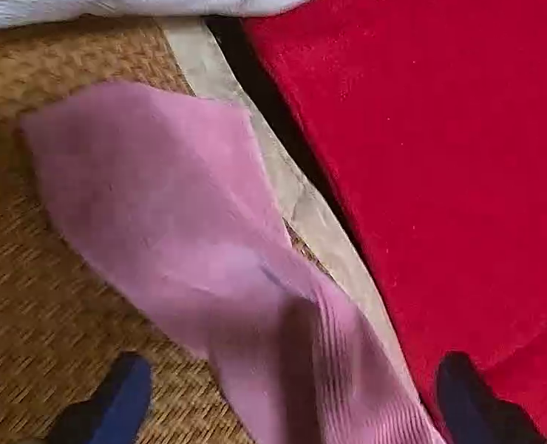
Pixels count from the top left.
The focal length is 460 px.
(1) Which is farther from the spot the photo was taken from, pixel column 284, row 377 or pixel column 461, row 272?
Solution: pixel column 461, row 272
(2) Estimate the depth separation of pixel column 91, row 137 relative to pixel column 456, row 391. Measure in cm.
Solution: about 6.7 centimeters
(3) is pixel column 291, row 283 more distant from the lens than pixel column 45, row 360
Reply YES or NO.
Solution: YES
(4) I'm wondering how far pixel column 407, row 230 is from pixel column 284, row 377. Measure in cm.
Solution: about 14.2 centimeters
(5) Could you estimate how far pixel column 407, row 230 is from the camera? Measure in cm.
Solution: about 29.3 centimeters
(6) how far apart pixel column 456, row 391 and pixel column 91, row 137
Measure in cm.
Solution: about 14.7 centimeters
